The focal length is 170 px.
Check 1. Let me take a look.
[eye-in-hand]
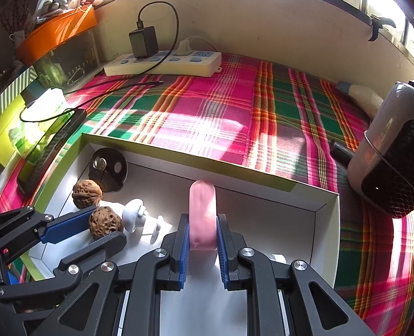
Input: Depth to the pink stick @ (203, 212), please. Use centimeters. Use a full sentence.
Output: By my estimate, the pink stick @ (203, 212) is 11 centimeters from the camera.
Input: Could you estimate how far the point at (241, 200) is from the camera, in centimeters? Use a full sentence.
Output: The point at (241, 200) sits 14 centimeters from the camera.
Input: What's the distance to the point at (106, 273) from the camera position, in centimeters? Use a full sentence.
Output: The distance from the camera to the point at (106, 273) is 6 centimeters.
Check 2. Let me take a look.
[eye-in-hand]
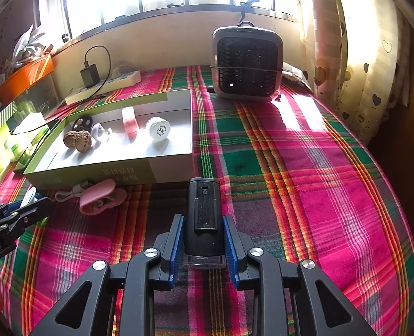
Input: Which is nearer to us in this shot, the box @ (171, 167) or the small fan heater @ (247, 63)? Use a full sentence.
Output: Comparing the box @ (171, 167) with the small fan heater @ (247, 63), the nearer to the camera is the box.
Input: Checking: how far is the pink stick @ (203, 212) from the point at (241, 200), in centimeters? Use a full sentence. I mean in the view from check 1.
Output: A string stretched from the pink stick @ (203, 212) to the point at (241, 200) would measure 4 centimeters.
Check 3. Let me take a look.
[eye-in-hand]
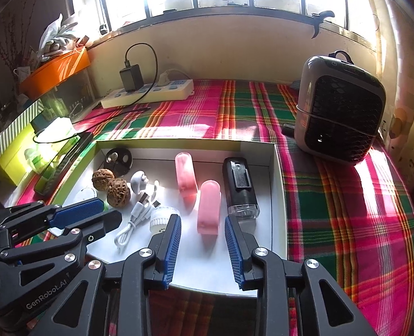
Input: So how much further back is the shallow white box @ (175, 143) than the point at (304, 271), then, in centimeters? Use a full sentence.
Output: The camera's distance to the shallow white box @ (175, 143) is greater than its distance to the point at (304, 271) by 14 centimeters.
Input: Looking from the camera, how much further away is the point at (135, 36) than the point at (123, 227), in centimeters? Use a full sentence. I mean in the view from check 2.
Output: The front-to-back separation from the point at (123, 227) back to the point at (135, 36) is 26 centimeters.
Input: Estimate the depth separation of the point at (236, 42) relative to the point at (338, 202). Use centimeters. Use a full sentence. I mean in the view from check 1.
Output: The difference in camera distance, the point at (236, 42) minus the point at (338, 202), is 21 centimeters.
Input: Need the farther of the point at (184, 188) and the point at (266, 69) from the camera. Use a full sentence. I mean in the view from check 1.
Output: Between the point at (184, 188) and the point at (266, 69), the more distant from the lens is the point at (266, 69).
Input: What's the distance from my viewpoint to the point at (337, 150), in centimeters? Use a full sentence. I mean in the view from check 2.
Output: Relative to the camera, the point at (337, 150) sits at a depth of 20 centimeters.
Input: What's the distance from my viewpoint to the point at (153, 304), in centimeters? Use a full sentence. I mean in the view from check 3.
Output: The z-distance from the camera to the point at (153, 304) is 11 centimeters.
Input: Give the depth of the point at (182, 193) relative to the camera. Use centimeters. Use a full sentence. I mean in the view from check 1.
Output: The distance from the camera to the point at (182, 193) is 14 centimeters.
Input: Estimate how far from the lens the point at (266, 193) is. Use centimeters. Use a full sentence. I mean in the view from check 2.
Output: The camera is separated from the point at (266, 193) by 15 centimeters.
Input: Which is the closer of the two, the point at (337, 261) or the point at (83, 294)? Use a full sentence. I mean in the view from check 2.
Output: Between the point at (337, 261) and the point at (83, 294), the lens is nearest to the point at (83, 294).
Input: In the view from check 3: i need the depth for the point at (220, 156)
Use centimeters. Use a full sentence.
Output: Along the camera's viewing axis, the point at (220, 156) is 20 centimeters out.
